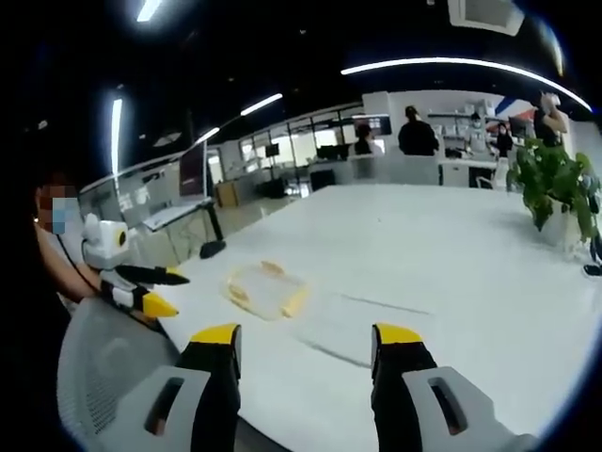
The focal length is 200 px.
Query: From where the camera is, is the point at column 240, row 128 the more distant one compared to the point at column 426, row 102? (Y/N)
Result: Y
Query: Is it the point at column 388, row 304 or the point at column 198, row 265 that's closer to the camera?
Result: The point at column 388, row 304
Query: How far is the point at column 426, row 102 located from the point at column 388, row 304?
Result: 5.71 metres
Query: Check: the point at column 330, row 137 nearer than 9 metres to camera? (Y/N)
Result: Y
Query: How far apart are the point at column 198, row 265 and the point at column 280, row 199 in real space, point to point?
Result: 4.32 metres
Query: delta depth the point at column 280, row 199 vs the point at column 345, row 380?
Result: 4.56 metres
Query: Calculate the distance from the point at column 240, row 128 to the point at column 330, row 137.
Result: 2.66 metres
